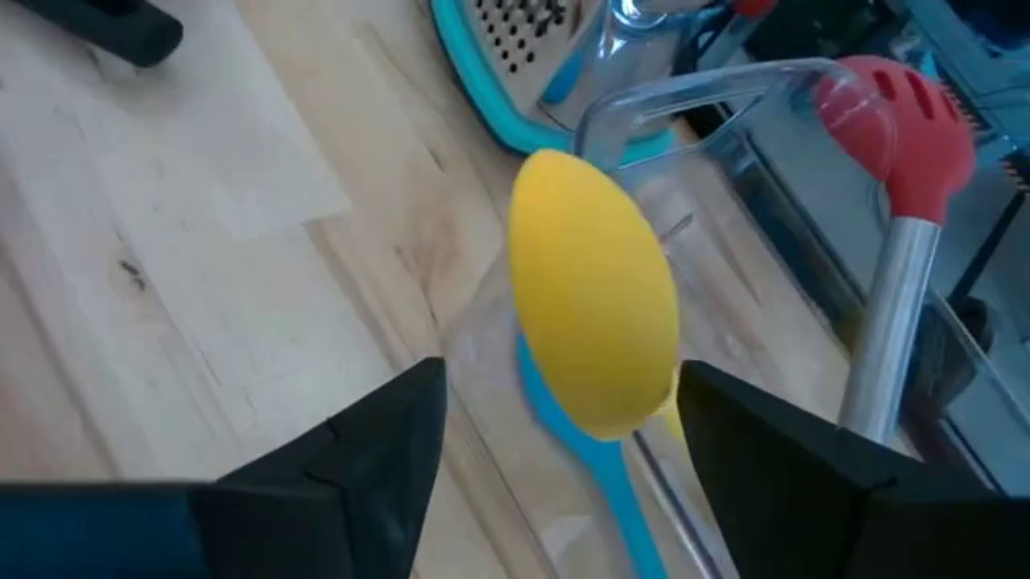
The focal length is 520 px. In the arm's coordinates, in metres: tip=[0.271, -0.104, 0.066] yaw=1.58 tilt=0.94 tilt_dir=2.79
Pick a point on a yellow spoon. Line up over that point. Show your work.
Yellow spoon: at (594, 314)
Where the gripper would land: (566, 380)
Error right in the image ≈ -0.012 m (as if seen from straight overhead; perspective puts the point's pixel right of the landing spot)
Error up in the image ≈ 0.000 m
Image right, in the arm's axes = (cos(yaw), sin(yaw)) = (cos(1.58), sin(1.58)) = (-0.009, 1.000)
Image up, in the arm's axes = (-sin(yaw), cos(yaw)) = (-1.000, -0.009)
Move = error right × image right + error up × image up = -0.012 × (-0.009, 1.000) + 0.000 × (-1.000, -0.009) = (0.000, -0.012) m
Goal = tip + move = (0.271, -0.104) + (0.000, -0.012) = (0.271, -0.116) m
Length of the move = √(0.000² + (-0.012)²) = 0.012 m
Lined up already (within 0.02 m)? 0.012 < 0.02, so yes
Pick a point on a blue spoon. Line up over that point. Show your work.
Blue spoon: at (604, 467)
Where the gripper would land: (566, 380)
Error right in the image ≈ 0.066 m
Error up in the image ≈ 0.000 m
Image right, in the arm's axes = (cos(yaw), sin(yaw)) = (cos(1.58), sin(1.58)) = (-0.009, 1.000)
Image up, in the arm's axes = (-sin(yaw), cos(yaw)) = (-1.000, -0.009)
Move = error right × image right + error up × image up = 0.066 × (-0.009, 1.000) + 0.000 × (-1.000, -0.009) = (-0.001, 0.066) m
Goal = tip + move = (0.271, -0.104) + (-0.001, 0.066) = (0.270, -0.038) m
Length of the move = √((-0.001)² + 0.066²) = 0.066 m
Lined up already (within 0.02 m)? 0.066 ≥ 0.02, so no
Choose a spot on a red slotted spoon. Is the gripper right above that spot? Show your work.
Red slotted spoon: at (900, 114)
Where the gripper would land: (566, 380)
Error right in the image ≈ 0.145 m
Error up in the image ≈ 0.124 m
Image right, in the arm's axes = (cos(yaw), sin(yaw)) = (cos(1.58), sin(1.58)) = (-0.009, 1.000)
Image up, in the arm's axes = (-sin(yaw), cos(yaw)) = (-1.000, -0.009)
Move = error right × image right + error up × image up = 0.145 × (-0.009, 1.000) + 0.124 × (-1.000, -0.009) = (-0.125, 0.144) m
Goal = tip + move = (0.271, -0.104) + (-0.125, 0.144) = (0.146, 0.040) m
Length of the move = √((-0.125)² + 0.144²) = 0.191 m
Lined up (within 0.02 m)? 0.191 ≥ 0.02, so no
